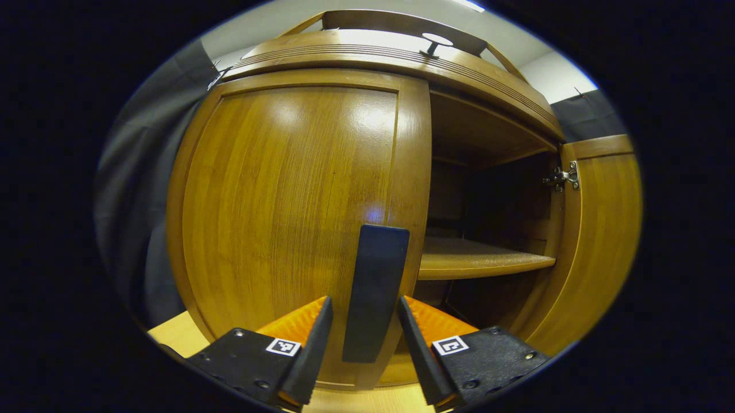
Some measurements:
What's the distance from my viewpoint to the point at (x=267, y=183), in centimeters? 13.4
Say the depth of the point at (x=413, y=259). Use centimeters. 13.9
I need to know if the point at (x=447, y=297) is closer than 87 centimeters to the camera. Yes.
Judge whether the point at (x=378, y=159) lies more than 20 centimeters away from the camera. No.
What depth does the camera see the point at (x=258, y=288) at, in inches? 5.1
